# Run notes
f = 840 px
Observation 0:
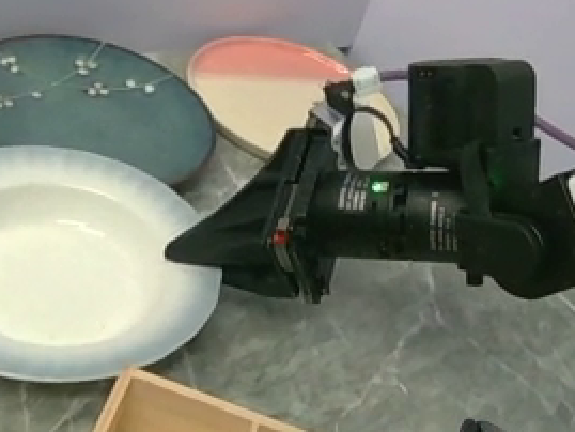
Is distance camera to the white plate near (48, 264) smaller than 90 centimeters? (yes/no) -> Yes
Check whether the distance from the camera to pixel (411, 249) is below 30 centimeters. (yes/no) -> No
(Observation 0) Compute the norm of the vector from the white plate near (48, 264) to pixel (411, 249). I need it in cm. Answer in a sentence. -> It's about 23.5 centimeters.
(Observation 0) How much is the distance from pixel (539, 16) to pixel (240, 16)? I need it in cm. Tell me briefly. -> 28.6 centimeters or so.
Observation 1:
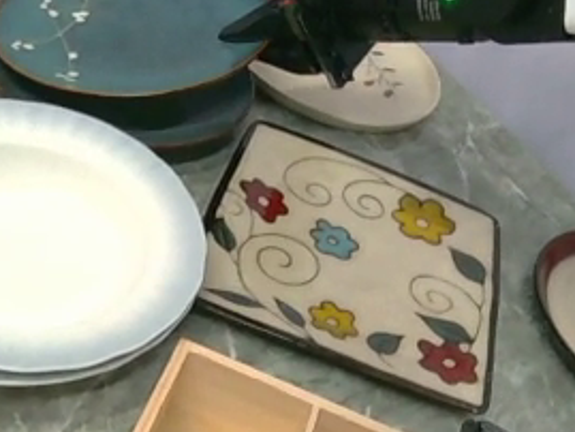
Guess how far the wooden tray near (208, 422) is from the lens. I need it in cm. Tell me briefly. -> Somewhere near 45.7 centimeters.
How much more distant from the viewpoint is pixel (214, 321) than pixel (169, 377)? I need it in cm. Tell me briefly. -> Around 11.0 centimeters, I think.
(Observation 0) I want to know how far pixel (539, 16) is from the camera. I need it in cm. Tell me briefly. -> 80.4 centimeters, roughly.
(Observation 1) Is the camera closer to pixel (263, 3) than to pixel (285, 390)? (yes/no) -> No
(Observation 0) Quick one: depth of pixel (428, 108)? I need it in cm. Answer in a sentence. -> It's about 49.3 centimeters away.
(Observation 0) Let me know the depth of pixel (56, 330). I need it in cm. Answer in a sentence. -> Pixel (56, 330) sits about 50.9 centimeters away.
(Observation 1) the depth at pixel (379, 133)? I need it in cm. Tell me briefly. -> Depth: 74.8 centimeters.
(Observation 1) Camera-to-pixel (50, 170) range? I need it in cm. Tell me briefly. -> 52.7 centimeters from the camera.
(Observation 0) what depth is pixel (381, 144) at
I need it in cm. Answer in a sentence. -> The camera is 61.7 centimeters from pixel (381, 144).
